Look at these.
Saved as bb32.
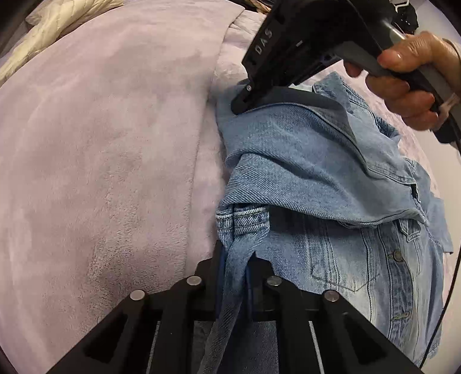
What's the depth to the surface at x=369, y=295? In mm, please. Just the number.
125
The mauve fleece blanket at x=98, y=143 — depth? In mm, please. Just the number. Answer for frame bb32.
116
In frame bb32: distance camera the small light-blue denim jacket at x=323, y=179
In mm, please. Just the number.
120
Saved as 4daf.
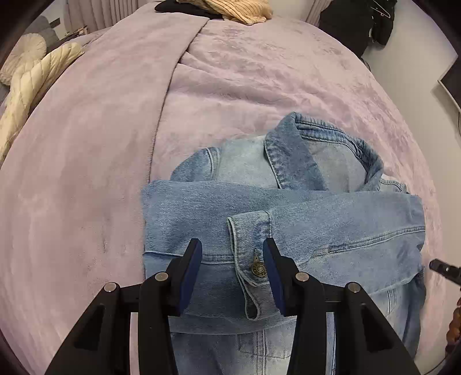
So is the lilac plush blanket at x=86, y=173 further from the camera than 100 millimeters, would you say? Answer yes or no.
yes
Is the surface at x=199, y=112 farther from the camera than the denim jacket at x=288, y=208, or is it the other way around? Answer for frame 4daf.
surface at x=199, y=112
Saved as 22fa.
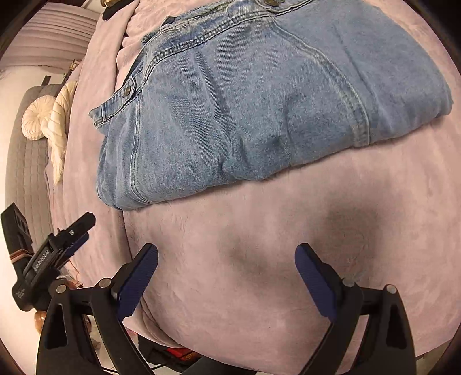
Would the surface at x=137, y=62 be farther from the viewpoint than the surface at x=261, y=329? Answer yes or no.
yes
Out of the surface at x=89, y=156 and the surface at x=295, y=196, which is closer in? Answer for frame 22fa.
surface at x=295, y=196
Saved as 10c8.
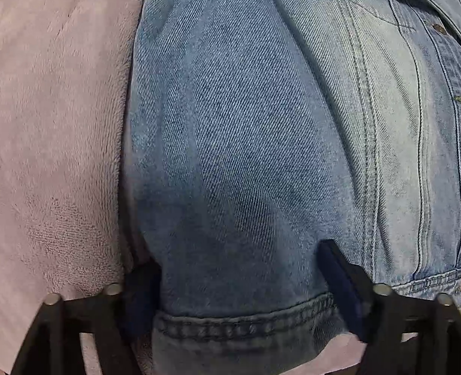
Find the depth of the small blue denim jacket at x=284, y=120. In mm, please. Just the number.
89
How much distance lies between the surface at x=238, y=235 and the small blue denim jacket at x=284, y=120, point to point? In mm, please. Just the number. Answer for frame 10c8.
49
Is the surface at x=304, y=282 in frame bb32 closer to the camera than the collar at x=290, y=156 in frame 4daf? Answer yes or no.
yes
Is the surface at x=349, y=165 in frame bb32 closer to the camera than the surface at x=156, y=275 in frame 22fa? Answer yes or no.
yes
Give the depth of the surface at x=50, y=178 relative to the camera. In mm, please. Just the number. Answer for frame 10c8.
79
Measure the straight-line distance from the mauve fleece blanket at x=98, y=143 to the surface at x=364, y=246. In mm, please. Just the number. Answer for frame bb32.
269
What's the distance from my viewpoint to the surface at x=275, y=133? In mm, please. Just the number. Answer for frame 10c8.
89
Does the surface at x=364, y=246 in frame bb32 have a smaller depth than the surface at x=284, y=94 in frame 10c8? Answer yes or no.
no
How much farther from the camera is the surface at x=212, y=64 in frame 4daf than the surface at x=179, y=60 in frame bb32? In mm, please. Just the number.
126
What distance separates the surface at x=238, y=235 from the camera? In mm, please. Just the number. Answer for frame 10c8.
87
